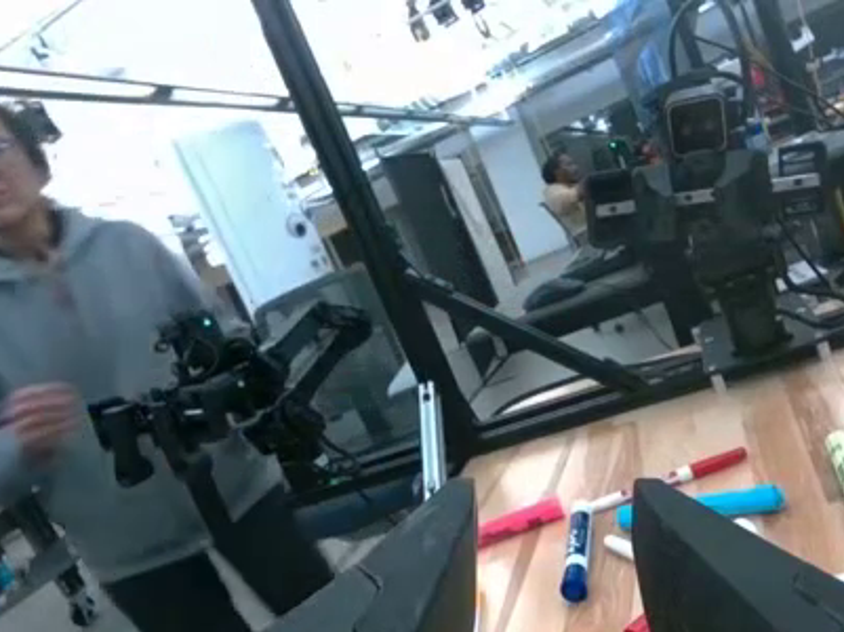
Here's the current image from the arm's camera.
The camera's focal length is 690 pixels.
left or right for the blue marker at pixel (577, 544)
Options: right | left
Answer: right
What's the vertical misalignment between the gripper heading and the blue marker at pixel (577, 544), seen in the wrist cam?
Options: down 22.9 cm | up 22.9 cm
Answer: down 22.9 cm
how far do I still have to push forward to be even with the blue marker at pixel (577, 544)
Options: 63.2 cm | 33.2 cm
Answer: 33.2 cm
